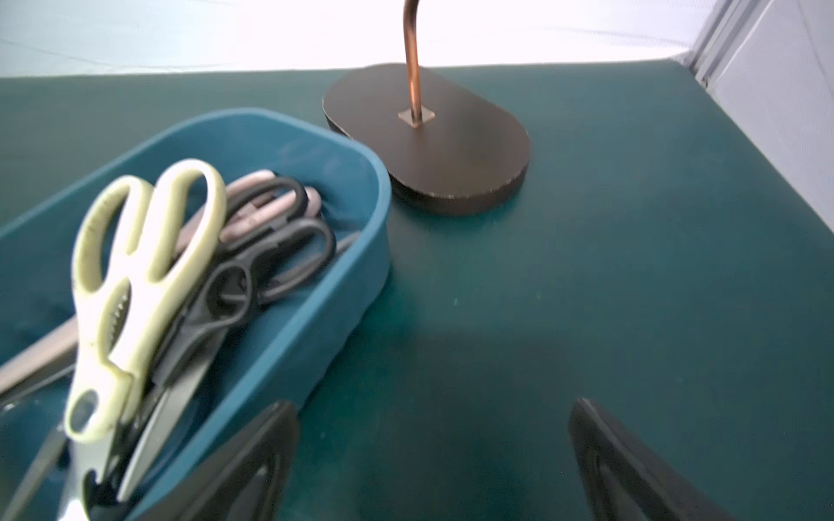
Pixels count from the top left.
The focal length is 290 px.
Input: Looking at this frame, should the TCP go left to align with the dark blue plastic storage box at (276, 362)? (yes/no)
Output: Yes
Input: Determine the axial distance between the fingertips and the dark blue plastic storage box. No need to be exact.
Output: 13 mm
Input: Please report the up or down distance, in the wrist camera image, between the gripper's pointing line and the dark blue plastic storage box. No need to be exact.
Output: Up: 11 mm
